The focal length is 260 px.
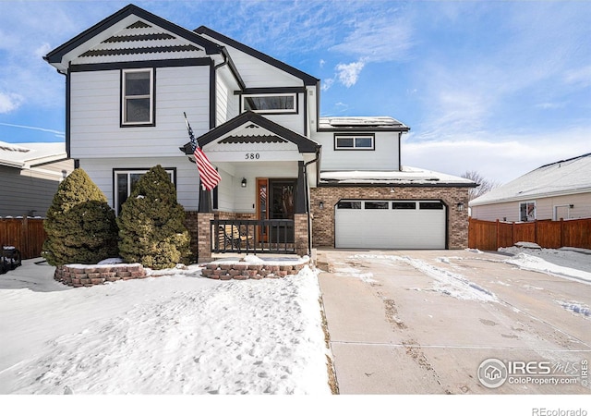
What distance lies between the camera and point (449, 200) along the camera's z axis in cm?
1166

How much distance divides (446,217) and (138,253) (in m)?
11.9

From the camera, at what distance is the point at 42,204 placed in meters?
12.4

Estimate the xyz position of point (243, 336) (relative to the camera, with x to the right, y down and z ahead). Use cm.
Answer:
(-66, 164, 333)

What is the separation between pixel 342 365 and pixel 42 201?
1568 centimetres

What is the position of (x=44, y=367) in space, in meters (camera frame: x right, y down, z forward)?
(-2.82, 1.79, 2.94)

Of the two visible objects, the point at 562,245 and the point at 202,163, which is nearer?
the point at 202,163

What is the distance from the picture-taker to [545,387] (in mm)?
2641

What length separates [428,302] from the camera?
4812 mm

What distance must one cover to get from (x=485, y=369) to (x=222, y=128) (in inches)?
267

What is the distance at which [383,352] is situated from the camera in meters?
3.19

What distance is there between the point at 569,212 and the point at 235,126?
16546 millimetres

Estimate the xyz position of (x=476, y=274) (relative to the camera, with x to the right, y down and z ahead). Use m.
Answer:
(4.88, 1.78, 7.05)

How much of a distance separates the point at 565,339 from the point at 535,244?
10916 millimetres

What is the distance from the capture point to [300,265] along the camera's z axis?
6281 mm

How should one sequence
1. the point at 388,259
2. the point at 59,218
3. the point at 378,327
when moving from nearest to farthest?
the point at 378,327 → the point at 59,218 → the point at 388,259

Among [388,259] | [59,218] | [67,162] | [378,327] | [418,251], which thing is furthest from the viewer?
[67,162]

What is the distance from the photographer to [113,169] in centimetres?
845

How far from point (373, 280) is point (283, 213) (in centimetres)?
475

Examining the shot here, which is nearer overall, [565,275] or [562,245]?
[565,275]

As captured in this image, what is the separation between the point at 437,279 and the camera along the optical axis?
21.0 ft

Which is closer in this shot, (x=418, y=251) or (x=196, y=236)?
(x=196, y=236)

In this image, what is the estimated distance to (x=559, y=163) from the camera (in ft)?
58.7
